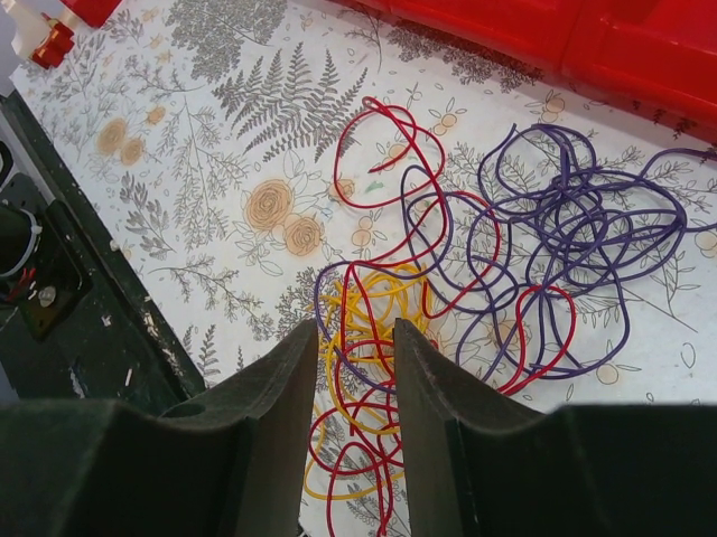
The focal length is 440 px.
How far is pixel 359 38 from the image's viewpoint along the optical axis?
0.322 metres

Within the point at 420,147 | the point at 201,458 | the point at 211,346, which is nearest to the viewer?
the point at 201,458

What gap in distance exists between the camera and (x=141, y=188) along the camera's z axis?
0.374 meters

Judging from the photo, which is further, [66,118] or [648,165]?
[66,118]

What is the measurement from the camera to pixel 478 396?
0.269 ft

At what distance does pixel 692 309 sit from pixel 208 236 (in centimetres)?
29.5

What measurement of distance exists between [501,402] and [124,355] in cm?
32.9

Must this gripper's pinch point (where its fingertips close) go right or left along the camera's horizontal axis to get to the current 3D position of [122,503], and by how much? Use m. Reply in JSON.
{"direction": "left", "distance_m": 0.017}

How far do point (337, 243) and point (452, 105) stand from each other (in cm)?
11.2

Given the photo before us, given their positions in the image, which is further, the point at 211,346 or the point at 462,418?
the point at 211,346

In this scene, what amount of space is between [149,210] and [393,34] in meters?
0.236

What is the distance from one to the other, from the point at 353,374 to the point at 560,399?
10.8 centimetres

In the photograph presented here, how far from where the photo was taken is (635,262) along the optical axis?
0.210 metres

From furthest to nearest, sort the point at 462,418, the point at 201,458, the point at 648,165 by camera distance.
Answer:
the point at 648,165
the point at 462,418
the point at 201,458

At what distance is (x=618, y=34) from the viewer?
198mm

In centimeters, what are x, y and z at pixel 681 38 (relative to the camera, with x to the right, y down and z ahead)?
(13.9, -10.1, 18.7)

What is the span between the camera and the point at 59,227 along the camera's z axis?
41.5 centimetres

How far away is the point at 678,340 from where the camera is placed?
0.194m

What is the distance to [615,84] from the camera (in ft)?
0.683

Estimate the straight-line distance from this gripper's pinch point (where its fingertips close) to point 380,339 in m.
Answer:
0.096

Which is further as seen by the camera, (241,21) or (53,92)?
(53,92)

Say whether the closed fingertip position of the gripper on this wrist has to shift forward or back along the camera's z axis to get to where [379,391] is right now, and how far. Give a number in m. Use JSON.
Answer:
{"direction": "forward", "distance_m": 0.093}

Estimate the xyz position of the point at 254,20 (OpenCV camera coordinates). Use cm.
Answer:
(-9.0, -21.9, 37.8)

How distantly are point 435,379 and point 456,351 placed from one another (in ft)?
0.467

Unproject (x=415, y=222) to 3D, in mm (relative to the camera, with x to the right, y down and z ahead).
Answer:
(33, -31, 262)

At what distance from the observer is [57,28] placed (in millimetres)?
493

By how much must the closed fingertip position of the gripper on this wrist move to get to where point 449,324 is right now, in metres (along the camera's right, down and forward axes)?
(0.050, 0.009, 0.087)
